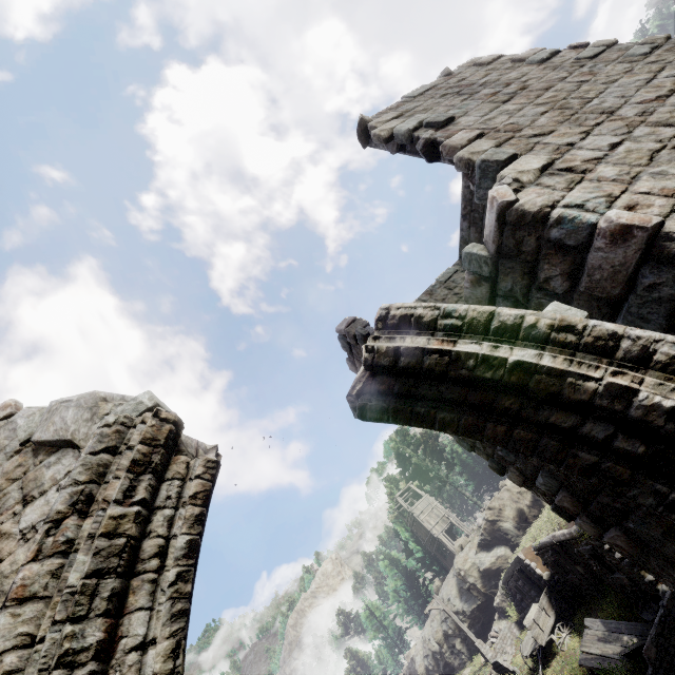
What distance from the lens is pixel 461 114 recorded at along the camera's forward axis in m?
5.67

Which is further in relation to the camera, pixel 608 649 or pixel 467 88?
pixel 608 649

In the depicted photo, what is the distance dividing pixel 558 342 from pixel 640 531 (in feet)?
17.4

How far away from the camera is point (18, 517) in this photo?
2.34 metres

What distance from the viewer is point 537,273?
3.73m

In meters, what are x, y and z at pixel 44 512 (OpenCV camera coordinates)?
(-2.01, 1.20, 2.32)

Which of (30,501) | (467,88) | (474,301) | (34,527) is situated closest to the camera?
(34,527)

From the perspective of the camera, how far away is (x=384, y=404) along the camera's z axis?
2.53m

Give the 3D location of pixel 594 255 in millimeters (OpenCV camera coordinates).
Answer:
(2378, -757, 3125)

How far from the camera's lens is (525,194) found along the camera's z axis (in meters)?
3.55

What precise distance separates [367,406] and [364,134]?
6051 mm

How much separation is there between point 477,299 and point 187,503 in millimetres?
4051

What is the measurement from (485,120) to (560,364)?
190 inches

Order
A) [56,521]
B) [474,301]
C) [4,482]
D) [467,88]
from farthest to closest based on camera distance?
[467,88]
[474,301]
[4,482]
[56,521]

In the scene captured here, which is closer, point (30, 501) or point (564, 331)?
point (564, 331)

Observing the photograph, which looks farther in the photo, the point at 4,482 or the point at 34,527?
the point at 4,482

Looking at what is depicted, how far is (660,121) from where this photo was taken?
3.93 meters

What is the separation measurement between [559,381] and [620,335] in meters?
0.42

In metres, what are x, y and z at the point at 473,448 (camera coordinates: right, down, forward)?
(3.05, 2.51, 7.61)

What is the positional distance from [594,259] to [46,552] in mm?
4624

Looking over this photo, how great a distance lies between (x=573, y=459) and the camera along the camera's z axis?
6.64ft

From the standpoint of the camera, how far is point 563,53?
263 inches

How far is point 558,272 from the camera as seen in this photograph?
11.6 ft
